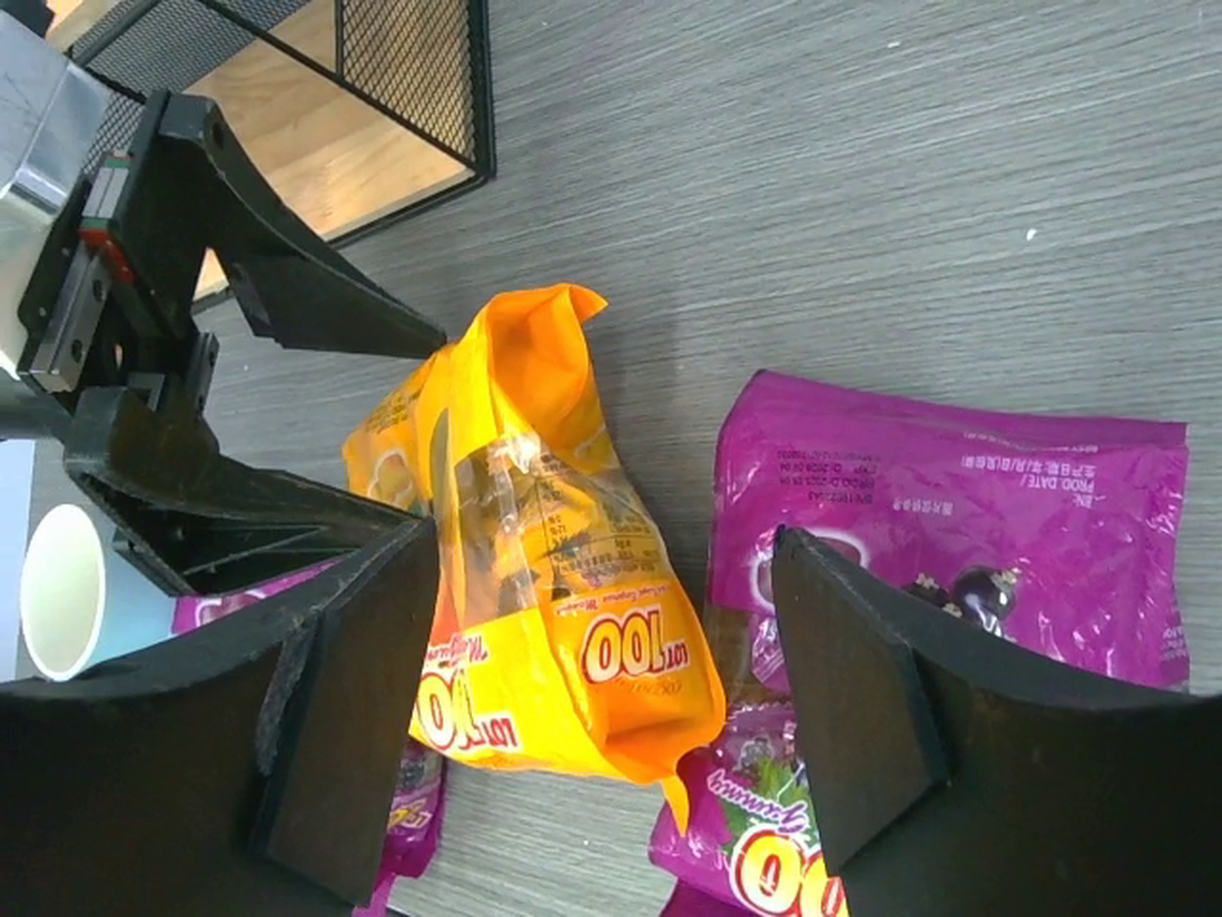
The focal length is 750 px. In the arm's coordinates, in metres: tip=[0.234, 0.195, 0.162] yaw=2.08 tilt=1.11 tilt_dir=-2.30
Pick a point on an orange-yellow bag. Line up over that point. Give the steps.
Orange-yellow bag: at (556, 575)
Where the gripper would land: (827, 555)
Error right in the picture: about -0.050 m
Error up in the picture: about -0.008 m
Picture right, in the arm's axes = (cos(yaw), sin(yaw)) = (cos(2.08), sin(2.08)) = (-0.487, 0.873)
Picture up, in the arm's axes = (-sin(yaw), cos(yaw)) = (-0.873, -0.487)
Move = error right * picture right + error up * picture up = -0.050 * (-0.487, 0.873) + (-0.008) * (-0.873, -0.487) = (0.031, -0.040) m
Goal = tip + move = (0.234, 0.195) + (0.031, -0.040) = (0.265, 0.155) m
Length of the move = sqrt(0.031^2 + (-0.040)^2) = 0.051 m
Lined up before the move (within 0.02 m)? 0.051 >= 0.02, so no
